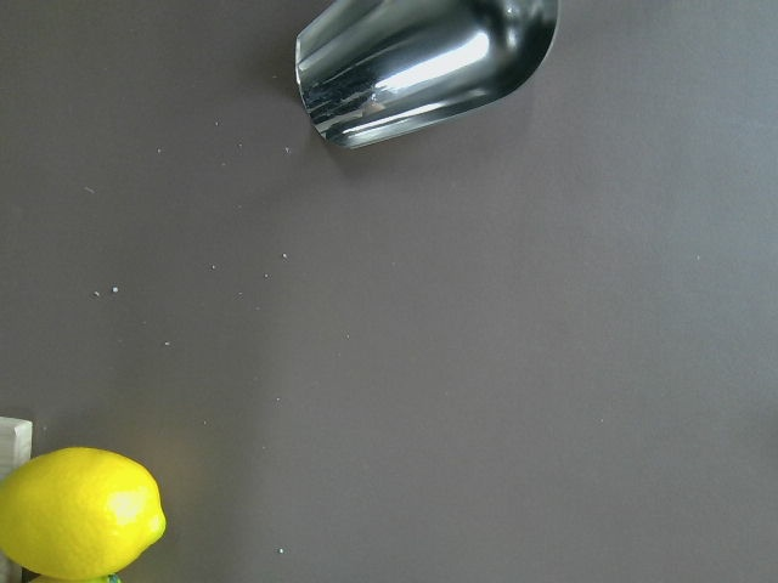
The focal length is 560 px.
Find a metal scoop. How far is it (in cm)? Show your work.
Pixel: (387, 67)
Opposite edges: (297, 74), (531, 74)
Size in pixels = 531 - 297 = 234 px
True size ≈ 13.1 cm
Depth = focal length · true size / size in pixels = 560 · 13.1 / 234 = 31.4 cm
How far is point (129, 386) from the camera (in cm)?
34.0
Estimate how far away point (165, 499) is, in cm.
34.3
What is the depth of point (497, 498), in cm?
34.8
